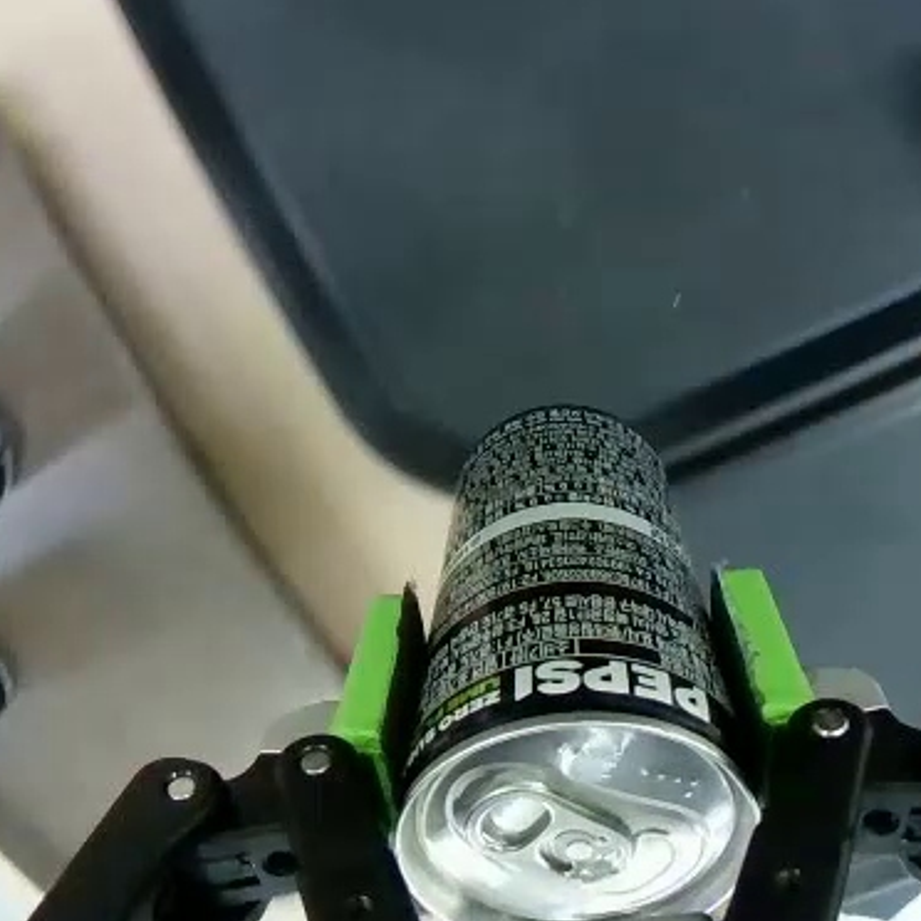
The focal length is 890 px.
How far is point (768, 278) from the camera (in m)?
0.27
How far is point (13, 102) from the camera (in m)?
0.25
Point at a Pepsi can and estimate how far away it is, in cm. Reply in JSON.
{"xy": [563, 610], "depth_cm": 11.8}
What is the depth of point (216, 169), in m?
0.26
